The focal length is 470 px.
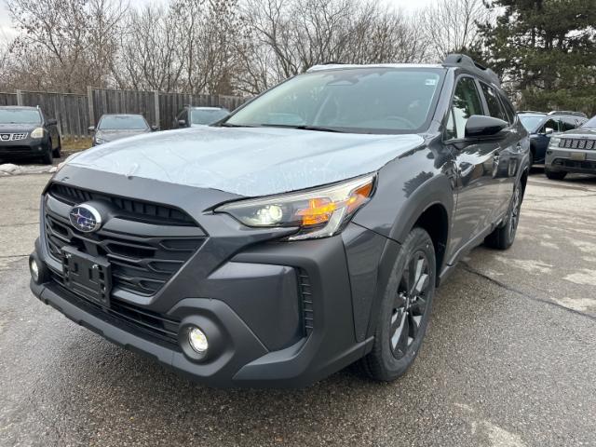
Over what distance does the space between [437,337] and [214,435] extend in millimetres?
1590

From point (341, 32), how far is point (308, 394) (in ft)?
92.3

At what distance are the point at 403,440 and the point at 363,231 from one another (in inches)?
37.0

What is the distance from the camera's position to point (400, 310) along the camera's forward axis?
2.38 m

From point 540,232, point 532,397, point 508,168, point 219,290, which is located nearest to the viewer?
point 219,290

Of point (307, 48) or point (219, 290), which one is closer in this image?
point (219, 290)

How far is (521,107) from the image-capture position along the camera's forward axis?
28.1 metres

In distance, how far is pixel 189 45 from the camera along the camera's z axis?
77.6 feet

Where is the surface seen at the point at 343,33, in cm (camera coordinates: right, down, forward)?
(264, -1114, 2759)

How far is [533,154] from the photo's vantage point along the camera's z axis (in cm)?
1275

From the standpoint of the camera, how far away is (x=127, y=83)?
23.9 meters

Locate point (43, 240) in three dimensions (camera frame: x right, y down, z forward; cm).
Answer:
(-131, 9, 242)

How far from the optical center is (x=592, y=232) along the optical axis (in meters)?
6.20

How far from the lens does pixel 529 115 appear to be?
13352 mm

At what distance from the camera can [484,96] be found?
3.85 metres

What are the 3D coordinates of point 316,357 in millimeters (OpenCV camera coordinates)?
(68, 498, 1759)

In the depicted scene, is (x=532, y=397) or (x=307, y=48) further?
(x=307, y=48)

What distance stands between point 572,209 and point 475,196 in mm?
5821

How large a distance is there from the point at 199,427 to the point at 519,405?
1.53 m

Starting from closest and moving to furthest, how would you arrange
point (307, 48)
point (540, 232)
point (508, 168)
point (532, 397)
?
point (532, 397)
point (508, 168)
point (540, 232)
point (307, 48)

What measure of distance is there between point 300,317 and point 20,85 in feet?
87.6

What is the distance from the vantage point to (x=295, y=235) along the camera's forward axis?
1.74 m

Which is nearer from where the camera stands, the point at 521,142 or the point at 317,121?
the point at 317,121
